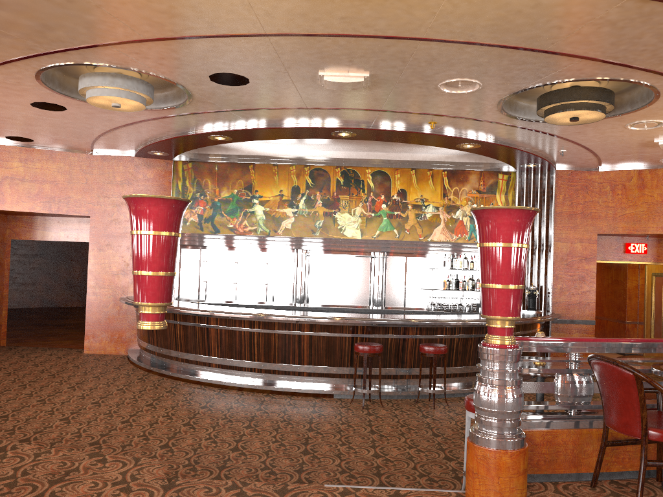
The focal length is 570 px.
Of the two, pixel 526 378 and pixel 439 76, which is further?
pixel 526 378

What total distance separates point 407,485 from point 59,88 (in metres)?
5.75

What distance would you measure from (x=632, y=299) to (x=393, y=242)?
5.96m

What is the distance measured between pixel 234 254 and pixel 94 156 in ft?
9.98

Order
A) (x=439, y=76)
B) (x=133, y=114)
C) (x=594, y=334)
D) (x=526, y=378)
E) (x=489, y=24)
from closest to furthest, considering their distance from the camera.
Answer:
(x=489, y=24)
(x=439, y=76)
(x=133, y=114)
(x=526, y=378)
(x=594, y=334)

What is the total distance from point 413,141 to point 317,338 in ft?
10.3

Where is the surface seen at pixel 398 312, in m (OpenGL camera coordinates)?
(1.19, -0.99, -10.16)

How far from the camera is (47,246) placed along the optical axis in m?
20.4

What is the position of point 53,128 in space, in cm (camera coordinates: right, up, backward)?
(-415, 191, -857)

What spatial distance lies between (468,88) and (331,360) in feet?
12.3

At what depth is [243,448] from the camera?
521 centimetres

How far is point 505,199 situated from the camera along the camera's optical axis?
10.4m

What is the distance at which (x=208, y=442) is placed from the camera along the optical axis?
5.33 metres

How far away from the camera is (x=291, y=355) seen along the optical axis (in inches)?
298

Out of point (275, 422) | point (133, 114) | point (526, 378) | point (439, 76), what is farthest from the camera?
point (526, 378)

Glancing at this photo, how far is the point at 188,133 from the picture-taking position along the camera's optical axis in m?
8.43

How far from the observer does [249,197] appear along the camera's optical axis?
1053 cm

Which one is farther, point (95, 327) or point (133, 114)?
point (95, 327)

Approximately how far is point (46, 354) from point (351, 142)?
6.38 meters

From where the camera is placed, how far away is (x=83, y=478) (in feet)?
10.8

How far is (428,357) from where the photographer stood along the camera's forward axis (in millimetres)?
7704

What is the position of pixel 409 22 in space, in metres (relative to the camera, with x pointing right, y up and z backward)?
(0.61, 1.83, -4.50)

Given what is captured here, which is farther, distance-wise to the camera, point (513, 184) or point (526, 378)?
point (513, 184)
